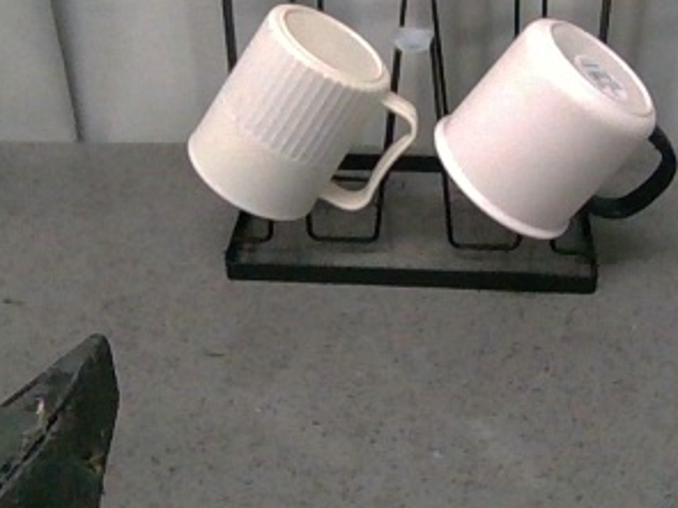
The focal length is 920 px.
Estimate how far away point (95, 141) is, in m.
0.724
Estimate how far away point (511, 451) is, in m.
0.445
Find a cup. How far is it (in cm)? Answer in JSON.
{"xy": [302, 90], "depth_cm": 47.4}
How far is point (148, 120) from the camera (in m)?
0.709
